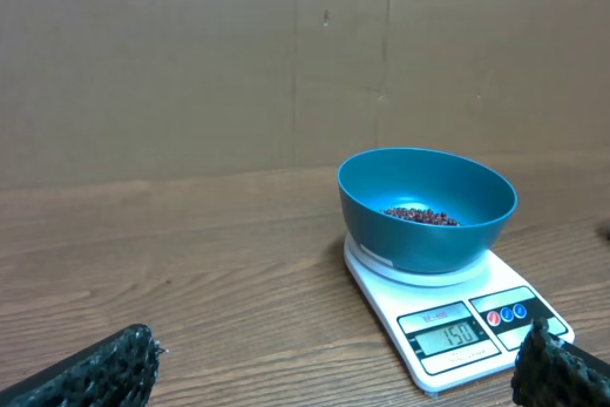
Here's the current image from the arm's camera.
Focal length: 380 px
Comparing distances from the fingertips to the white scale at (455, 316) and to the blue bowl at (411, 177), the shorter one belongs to the white scale.
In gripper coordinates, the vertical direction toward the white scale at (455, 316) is down.
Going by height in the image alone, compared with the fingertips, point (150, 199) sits higher.
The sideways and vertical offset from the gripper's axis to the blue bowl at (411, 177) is 3.0 inches right and 3.4 inches down.
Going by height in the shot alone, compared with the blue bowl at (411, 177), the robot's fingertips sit lower.
